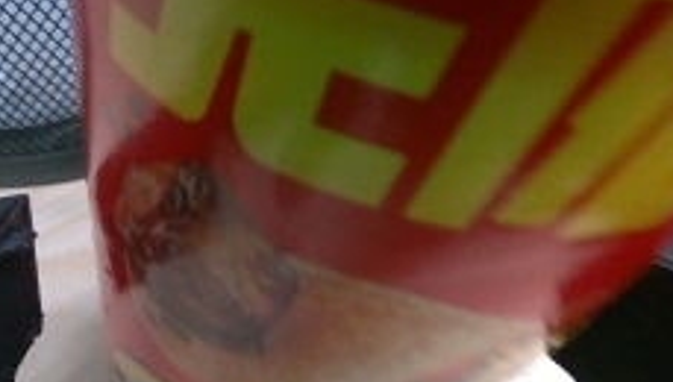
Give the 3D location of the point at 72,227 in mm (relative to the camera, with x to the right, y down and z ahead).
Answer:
(-80, 11, 184)

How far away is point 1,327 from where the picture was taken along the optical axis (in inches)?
2.87

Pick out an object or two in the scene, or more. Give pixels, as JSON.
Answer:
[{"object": "can", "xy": [380, 69]}]

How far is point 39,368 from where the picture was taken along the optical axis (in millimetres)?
156

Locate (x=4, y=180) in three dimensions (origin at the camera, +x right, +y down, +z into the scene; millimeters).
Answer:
(-103, -3, 185)

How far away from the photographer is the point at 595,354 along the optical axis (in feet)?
0.295

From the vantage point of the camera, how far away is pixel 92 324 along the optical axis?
0.167m

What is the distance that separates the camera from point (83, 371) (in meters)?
0.159

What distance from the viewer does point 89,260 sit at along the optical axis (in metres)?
0.179

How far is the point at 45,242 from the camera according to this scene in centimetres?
17.9

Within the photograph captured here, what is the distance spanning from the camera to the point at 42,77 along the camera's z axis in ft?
0.541
